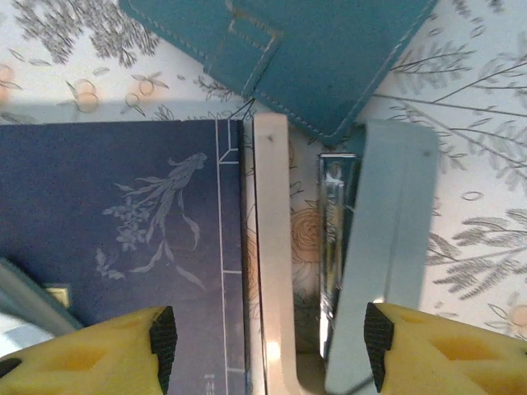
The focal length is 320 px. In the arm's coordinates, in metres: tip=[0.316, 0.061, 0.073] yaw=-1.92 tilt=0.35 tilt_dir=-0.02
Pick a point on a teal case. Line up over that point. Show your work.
Teal case: pixel (305, 49)
Going straight down, the gripper lands at: (275, 294)
Gap right in the image ≈ 0.010 m
Gap up in the image ≈ 0.091 m
Image right, in the arm's axes = (cos(yaw), sin(yaw)) = (cos(-1.92), sin(-1.92)) = (-0.342, -0.940)
Image up, in the arm's axes = (-sin(yaw), cos(yaw)) = (0.940, -0.342)
Move = gap right × image right + gap up × image up = 0.010 × (-0.342, -0.940) + 0.091 × (0.940, -0.342) = (0.082, -0.041) m
Target = tip + move = (0.316, 0.061) + (0.082, -0.041) = (0.398, 0.020) m
Length of the move = √(0.082² + (-0.041)²) = 0.092 m
Lined up already (within 0.02 m)? 0.092 ≥ 0.02, so no
